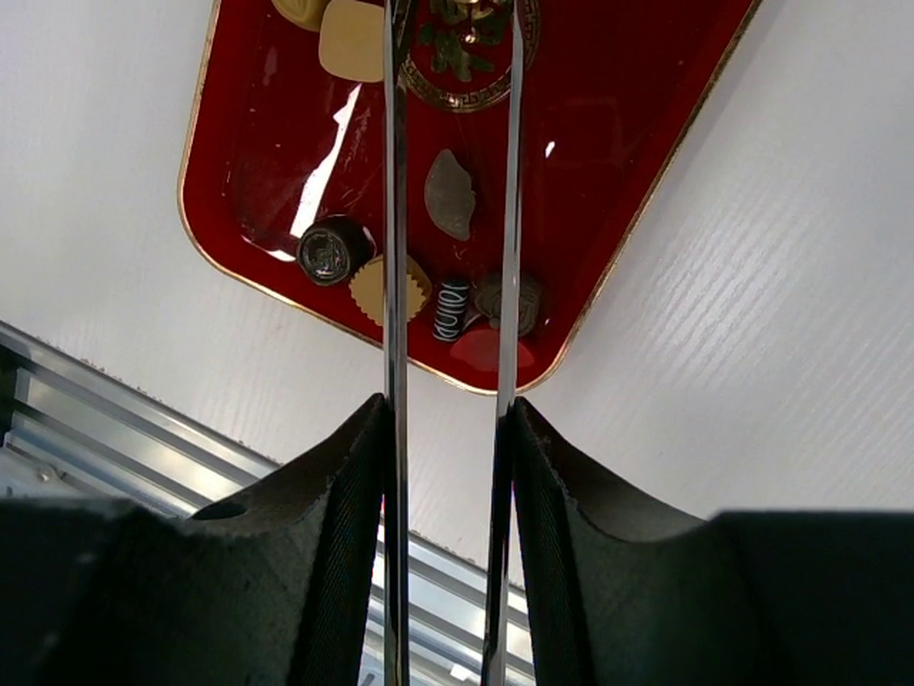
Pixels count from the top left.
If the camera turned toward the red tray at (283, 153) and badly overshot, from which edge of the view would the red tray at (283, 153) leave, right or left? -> Right
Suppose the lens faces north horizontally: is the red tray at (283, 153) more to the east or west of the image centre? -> West
